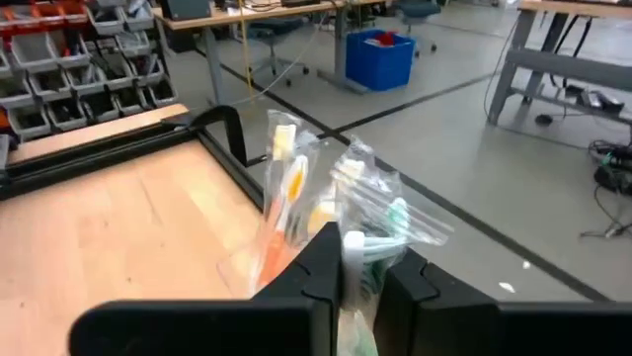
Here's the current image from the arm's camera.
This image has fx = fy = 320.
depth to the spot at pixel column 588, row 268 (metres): 1.3
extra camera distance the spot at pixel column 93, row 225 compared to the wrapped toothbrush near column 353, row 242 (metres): 0.3
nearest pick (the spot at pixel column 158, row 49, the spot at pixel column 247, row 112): spot at pixel column 158, row 49
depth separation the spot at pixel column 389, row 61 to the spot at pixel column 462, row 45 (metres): 1.2
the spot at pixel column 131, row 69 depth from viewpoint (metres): 1.9
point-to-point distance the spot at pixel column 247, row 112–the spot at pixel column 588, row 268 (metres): 2.4
